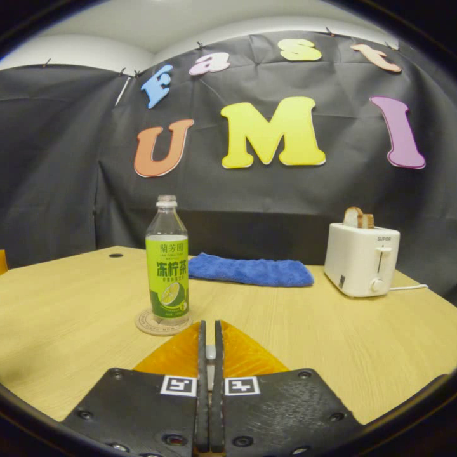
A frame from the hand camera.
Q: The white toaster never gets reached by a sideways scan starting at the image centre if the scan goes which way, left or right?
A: Left.
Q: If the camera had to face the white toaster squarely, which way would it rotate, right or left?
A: Right.
